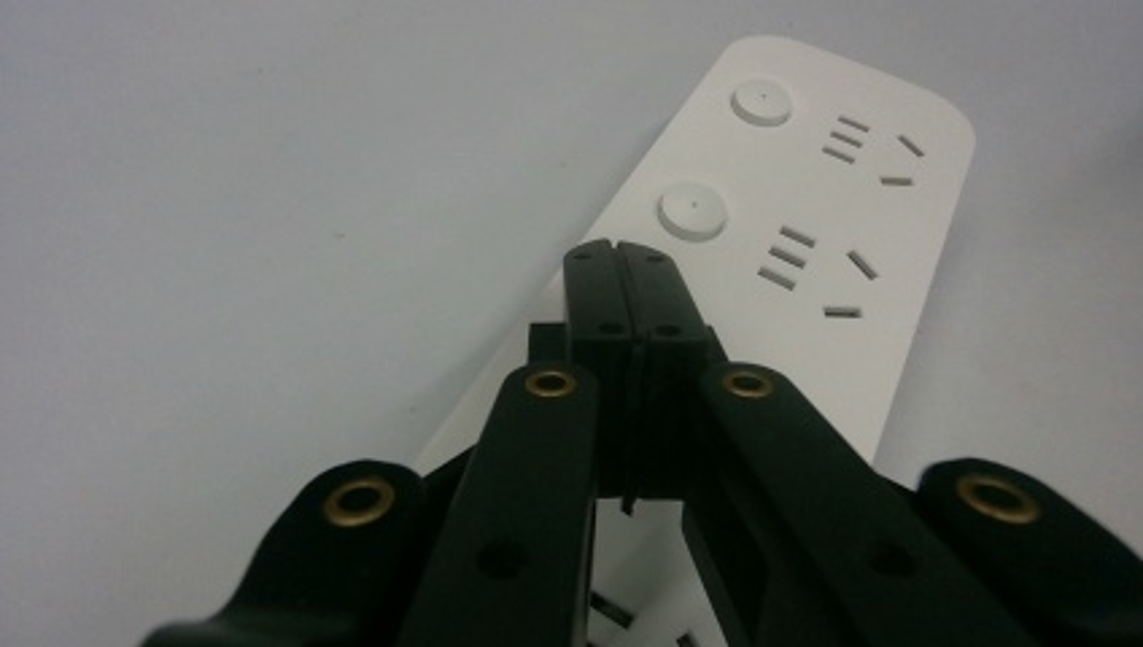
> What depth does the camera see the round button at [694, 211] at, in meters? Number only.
0.126
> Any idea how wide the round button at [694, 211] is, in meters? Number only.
0.015
